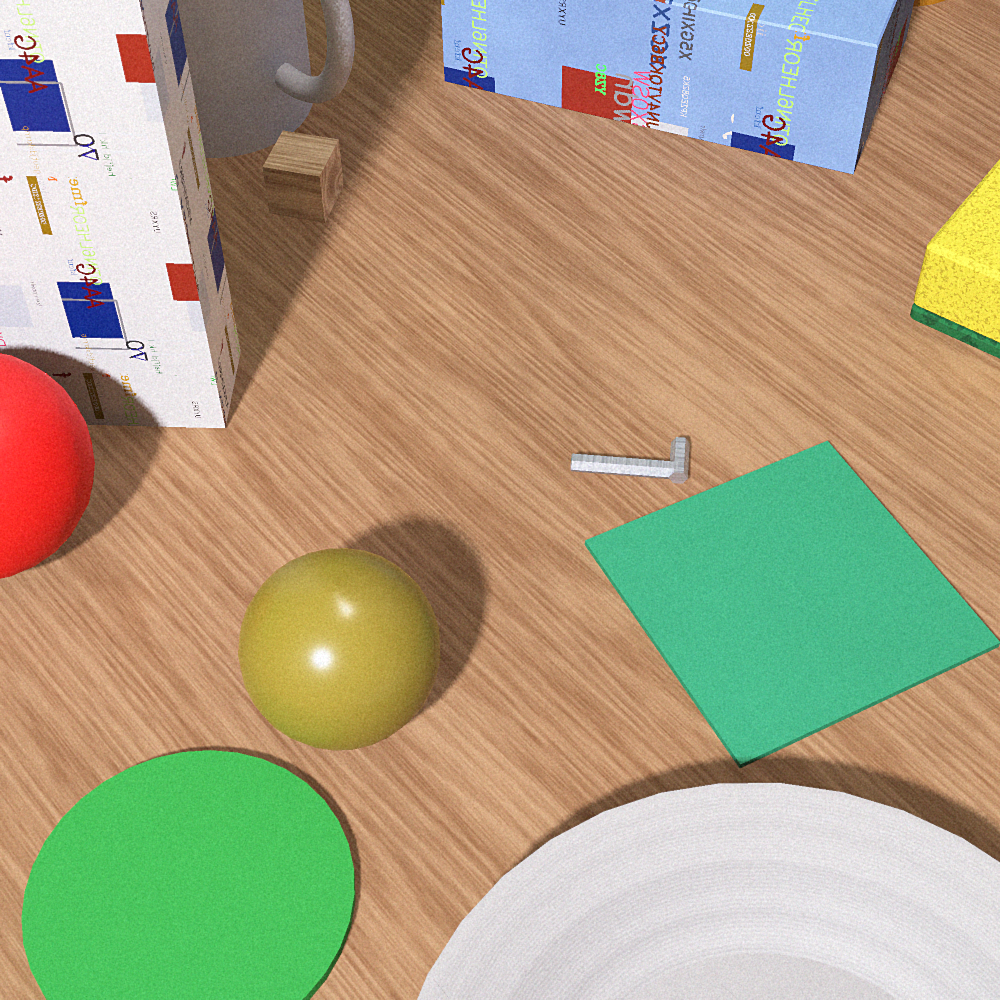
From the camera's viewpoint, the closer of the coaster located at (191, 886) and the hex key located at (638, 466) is the coaster.
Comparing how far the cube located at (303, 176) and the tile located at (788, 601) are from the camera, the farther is the cube.
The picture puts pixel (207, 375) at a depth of 54 centimetres.
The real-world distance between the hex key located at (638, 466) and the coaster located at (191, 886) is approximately 20 centimetres.
